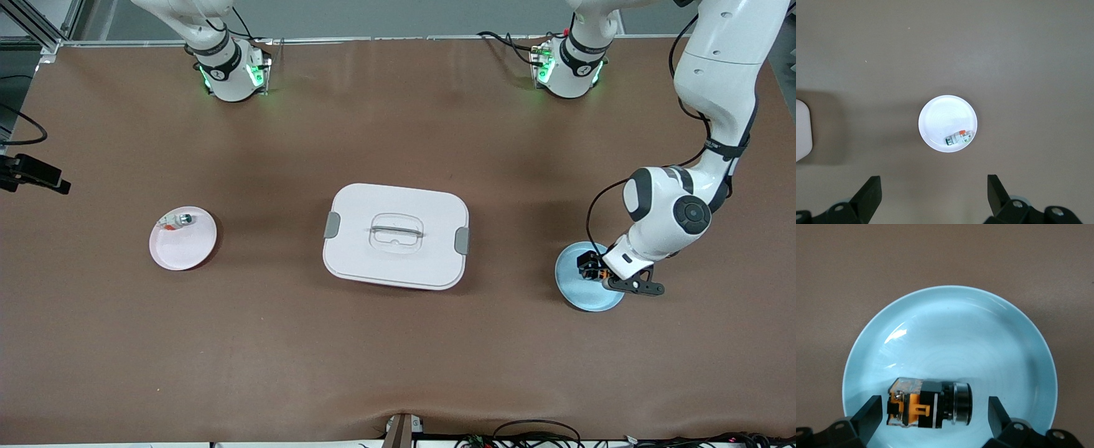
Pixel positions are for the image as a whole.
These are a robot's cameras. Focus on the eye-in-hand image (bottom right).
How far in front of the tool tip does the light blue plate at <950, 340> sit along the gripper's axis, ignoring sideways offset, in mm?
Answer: ~6 mm
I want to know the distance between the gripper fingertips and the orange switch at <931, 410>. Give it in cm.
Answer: ~3 cm
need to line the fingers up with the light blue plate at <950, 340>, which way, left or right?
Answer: right
